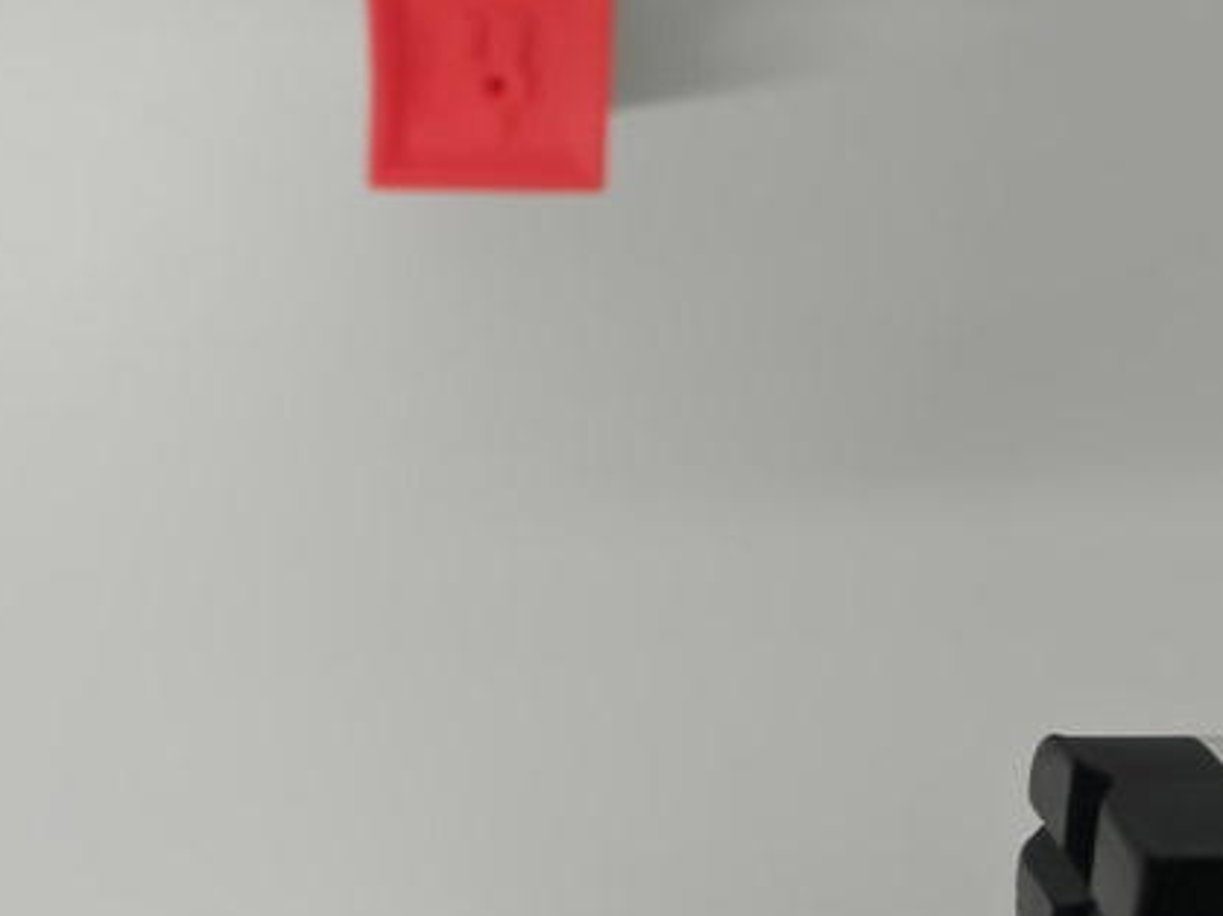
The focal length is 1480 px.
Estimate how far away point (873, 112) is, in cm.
43.4
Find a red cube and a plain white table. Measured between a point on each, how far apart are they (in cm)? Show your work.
Red cube: pixel (490, 59), depth ≈ 32.9 cm
Plain white table: pixel (39, 402), depth ≈ 46.0 cm
Difference across the image ≈ 15.9 cm
Depth difference = 46.0 − 32.9 = 13.1 cm
Straight-line distance = √(difference across the image² + depth difference²) = √(15.9² + 13.1²) = 20.6 cm
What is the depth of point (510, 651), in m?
0.482
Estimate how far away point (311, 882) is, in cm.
50.5
